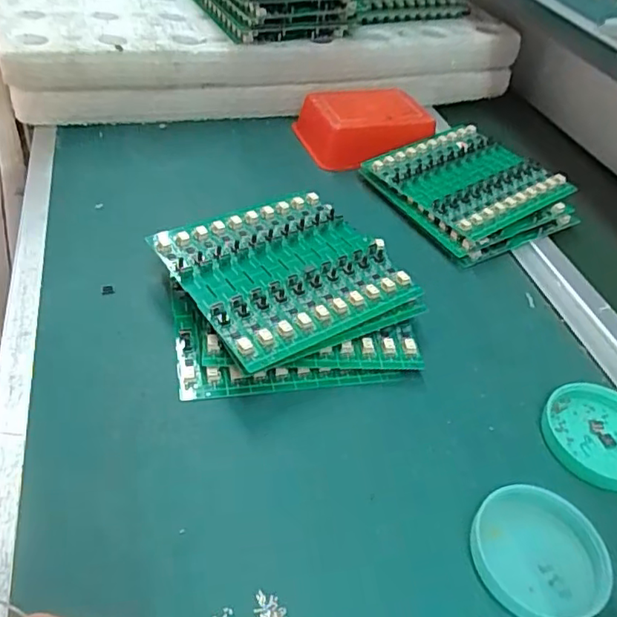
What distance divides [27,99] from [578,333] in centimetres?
50.2

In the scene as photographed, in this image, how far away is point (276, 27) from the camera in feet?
1.86

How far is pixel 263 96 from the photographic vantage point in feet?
1.93

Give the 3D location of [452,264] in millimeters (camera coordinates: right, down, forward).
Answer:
(115, -36, 466)

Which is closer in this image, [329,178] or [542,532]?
[542,532]

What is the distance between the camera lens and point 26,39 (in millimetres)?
506

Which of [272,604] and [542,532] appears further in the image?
[542,532]

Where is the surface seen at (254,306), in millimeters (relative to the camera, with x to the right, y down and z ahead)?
(-33, -2, 355)

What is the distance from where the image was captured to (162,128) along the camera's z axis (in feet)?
1.87

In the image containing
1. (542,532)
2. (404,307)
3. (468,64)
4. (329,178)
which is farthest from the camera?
(468,64)

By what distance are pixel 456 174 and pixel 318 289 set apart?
22.2cm

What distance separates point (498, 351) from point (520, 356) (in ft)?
0.05

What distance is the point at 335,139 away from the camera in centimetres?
54.6

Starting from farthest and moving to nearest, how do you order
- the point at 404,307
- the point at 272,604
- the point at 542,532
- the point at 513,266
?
the point at 513,266 > the point at 404,307 > the point at 542,532 > the point at 272,604

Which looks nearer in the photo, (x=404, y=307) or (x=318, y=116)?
(x=404, y=307)

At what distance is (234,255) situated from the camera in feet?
1.28

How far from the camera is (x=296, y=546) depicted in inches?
11.44

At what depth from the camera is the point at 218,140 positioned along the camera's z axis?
1.889 feet

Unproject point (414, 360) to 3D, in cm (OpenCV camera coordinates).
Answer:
(6.8, 3.3, 37.5)

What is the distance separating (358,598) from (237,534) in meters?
0.06

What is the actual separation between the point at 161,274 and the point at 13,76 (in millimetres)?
254

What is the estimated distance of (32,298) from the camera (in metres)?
0.38

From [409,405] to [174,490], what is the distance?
0.15m
